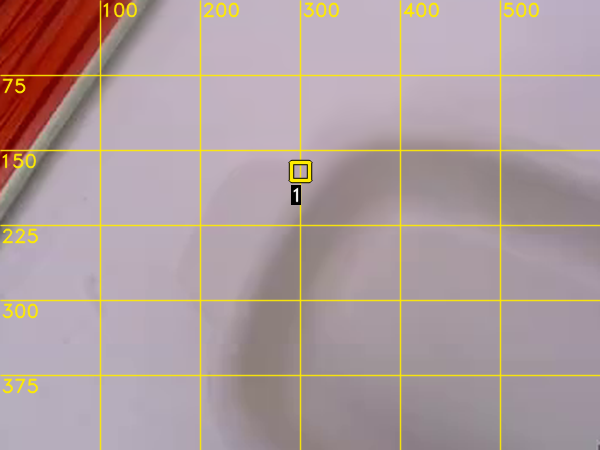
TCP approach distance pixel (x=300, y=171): 15.2 centimeters.
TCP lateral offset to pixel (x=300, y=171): Right: 0.4 centimeters.
